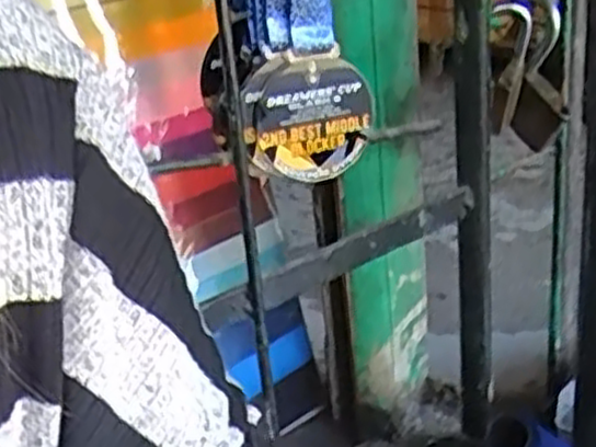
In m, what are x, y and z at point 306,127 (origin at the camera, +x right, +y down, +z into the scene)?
(0.005, -0.059, 0.515)

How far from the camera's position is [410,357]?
2.706ft

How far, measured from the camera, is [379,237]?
0.599 m

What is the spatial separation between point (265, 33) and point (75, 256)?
0.306 m

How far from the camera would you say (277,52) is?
1.645 ft

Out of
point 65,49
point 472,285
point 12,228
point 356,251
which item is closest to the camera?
point 12,228

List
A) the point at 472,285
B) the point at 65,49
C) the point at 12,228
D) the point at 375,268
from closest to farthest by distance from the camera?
the point at 12,228 → the point at 65,49 → the point at 472,285 → the point at 375,268

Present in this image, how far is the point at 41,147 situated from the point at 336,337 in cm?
59.0

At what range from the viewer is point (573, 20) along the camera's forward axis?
71.3 cm

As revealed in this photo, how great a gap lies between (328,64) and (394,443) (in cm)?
42.0

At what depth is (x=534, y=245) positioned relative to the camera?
47.75 inches

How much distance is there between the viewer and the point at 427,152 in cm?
70.9

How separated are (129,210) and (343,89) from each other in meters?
0.296

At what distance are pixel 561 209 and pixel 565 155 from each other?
0.175 ft

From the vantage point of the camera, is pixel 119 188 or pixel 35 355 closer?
pixel 35 355

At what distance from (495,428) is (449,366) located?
1.171 ft

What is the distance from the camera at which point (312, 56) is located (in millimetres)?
505

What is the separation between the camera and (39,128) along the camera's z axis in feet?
0.700

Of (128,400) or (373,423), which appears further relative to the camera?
(373,423)

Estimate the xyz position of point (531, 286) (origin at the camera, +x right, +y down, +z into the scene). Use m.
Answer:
(0.311, 0.084, 1.115)

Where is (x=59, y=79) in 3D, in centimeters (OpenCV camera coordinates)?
(-6.4, -3.9, 22.3)

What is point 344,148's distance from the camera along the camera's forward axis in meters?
0.528

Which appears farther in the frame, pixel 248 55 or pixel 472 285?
pixel 472 285
